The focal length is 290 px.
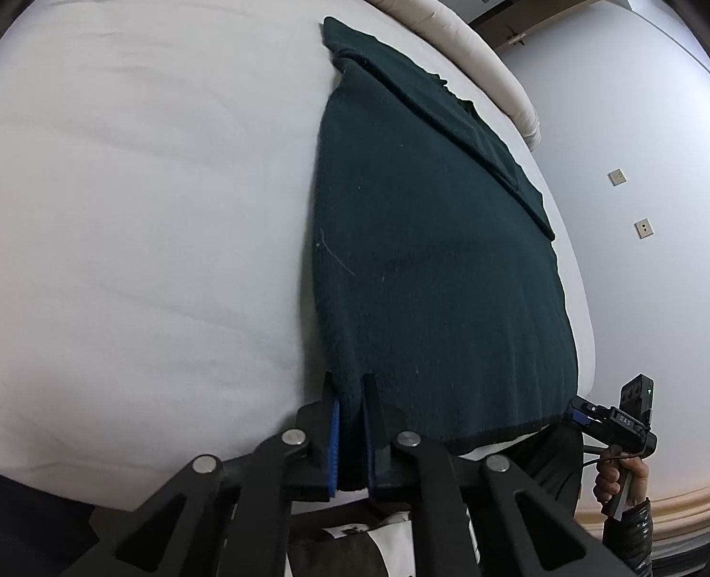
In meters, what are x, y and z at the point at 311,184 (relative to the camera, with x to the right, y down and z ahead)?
(-0.024, -0.057, 0.151)

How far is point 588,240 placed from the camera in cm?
107.2

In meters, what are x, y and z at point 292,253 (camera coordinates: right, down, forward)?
(-0.028, -0.016, 0.129)

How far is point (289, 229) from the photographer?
0.433 feet

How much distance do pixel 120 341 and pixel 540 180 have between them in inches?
35.33

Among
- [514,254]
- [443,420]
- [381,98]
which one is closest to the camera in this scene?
[443,420]

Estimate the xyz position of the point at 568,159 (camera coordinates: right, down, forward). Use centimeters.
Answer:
(118.0, -72.6, 116.4)

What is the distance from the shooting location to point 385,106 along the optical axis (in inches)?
8.74

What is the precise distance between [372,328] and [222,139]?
124 mm

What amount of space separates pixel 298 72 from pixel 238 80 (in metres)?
0.06

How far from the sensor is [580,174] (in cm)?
110.9

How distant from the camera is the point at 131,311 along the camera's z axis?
80mm

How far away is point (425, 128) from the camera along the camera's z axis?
26.0cm

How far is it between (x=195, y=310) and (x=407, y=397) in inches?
4.06

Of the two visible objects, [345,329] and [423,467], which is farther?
[345,329]

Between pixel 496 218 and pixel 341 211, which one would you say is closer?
pixel 341 211

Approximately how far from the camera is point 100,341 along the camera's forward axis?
0.229 ft

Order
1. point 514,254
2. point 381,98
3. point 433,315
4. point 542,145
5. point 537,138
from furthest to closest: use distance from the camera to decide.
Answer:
1. point 542,145
2. point 537,138
3. point 514,254
4. point 381,98
5. point 433,315

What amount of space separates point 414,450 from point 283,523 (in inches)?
1.57

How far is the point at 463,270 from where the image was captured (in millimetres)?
203

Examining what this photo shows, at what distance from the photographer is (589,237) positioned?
3.500 ft

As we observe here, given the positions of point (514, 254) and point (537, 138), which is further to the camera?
point (537, 138)

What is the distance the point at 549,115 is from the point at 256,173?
195.4 centimetres
